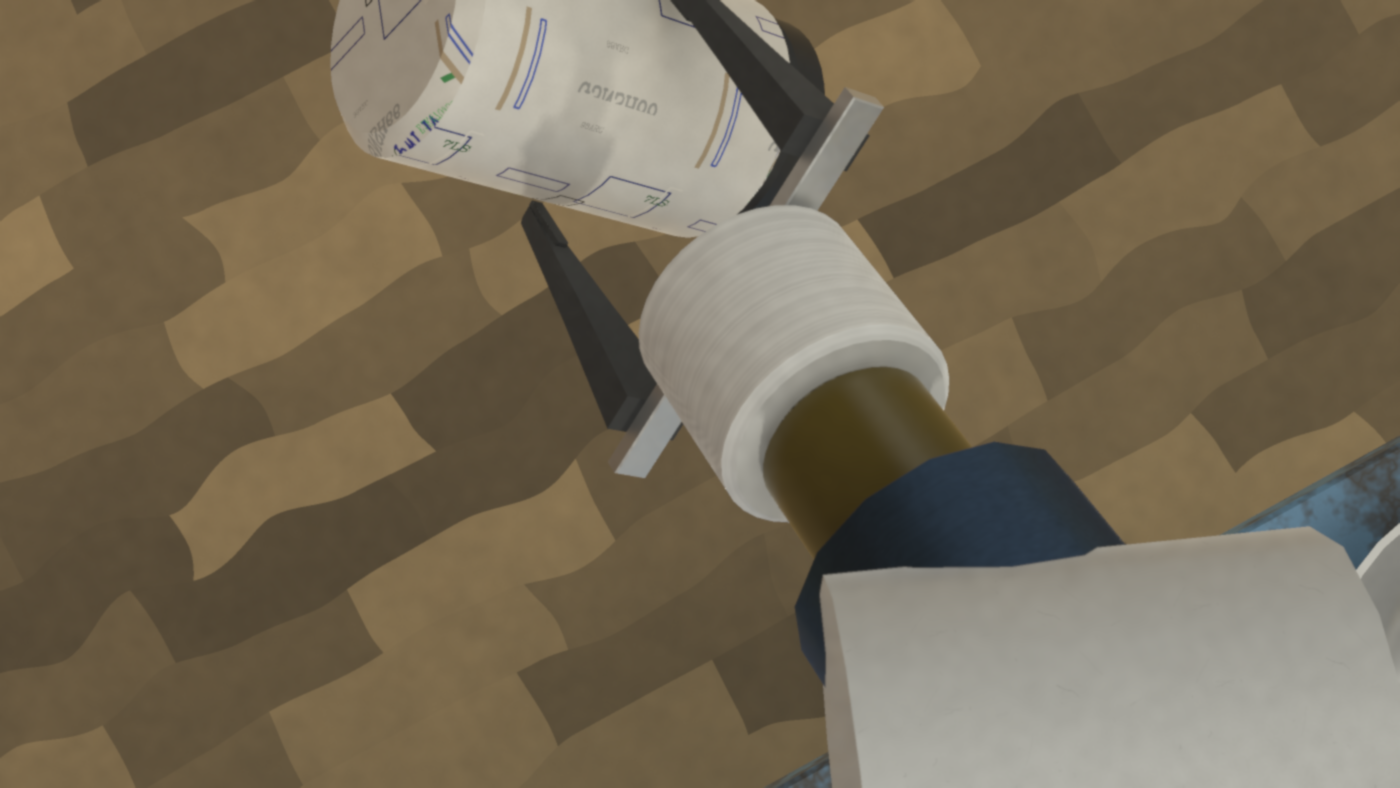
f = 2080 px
If I'm looking through this camera, how far away is the spot at pixel (104,317)? Reply in plain English.
Roughly 1479 millimeters from the viewpoint.
Depth estimate for the jar at (566,103), please. Reply in plain English.
Around 606 millimeters.
What's the z-distance of the spot at pixel (785,66) from the camera? Reply in plain English.
Roughly 584 millimeters from the viewpoint.
Is the spot at pixel (38,248) at less than 610 millimeters from the camera?
no
How far off is the spot at pixel (883,353) from whoever took this picture? Reply in plain English.
Roughly 525 millimeters.
How far back from the lens is the spot at pixel (1396,571)? Reply in plain English.
Close to 789 millimeters.
